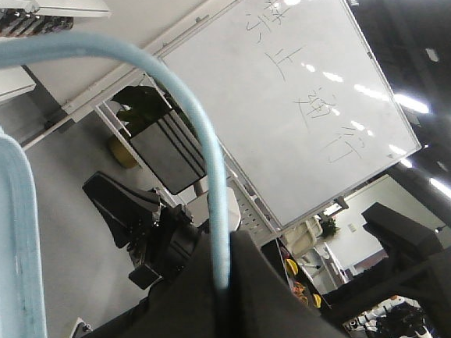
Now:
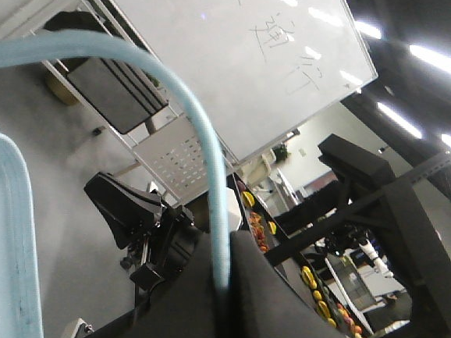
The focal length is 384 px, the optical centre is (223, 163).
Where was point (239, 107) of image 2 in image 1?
[283, 173]
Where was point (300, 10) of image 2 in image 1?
[342, 85]
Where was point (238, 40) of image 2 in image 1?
[283, 111]
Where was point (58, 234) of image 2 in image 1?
[105, 287]
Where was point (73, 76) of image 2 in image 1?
[135, 140]
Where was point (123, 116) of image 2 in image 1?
[175, 178]
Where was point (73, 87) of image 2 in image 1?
[134, 151]
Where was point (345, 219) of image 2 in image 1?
[390, 290]
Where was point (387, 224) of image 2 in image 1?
[434, 295]
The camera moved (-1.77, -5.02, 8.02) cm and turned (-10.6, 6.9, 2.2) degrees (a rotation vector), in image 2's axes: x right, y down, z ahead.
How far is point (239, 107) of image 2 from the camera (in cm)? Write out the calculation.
Same point in image 1: (283, 173)
Lens distortion: small
Without the rotation = (283, 173) rotated by (10.6, -6.9, -2.2) degrees = (236, 100)
Parallax in y = 100 − 107 = -7 px, too small to triangulate
Depth ≈ 208.7 cm
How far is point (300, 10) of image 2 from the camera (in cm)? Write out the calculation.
Same point in image 1: (342, 85)
Lens distortion: small
Without the rotation = (342, 85) rotated by (10.6, -6.9, -2.2) degrees = (294, 7)
Parallax in x = 294 − 300 = -6 px, too small to triangulate
Depth ≈ 188.6 cm
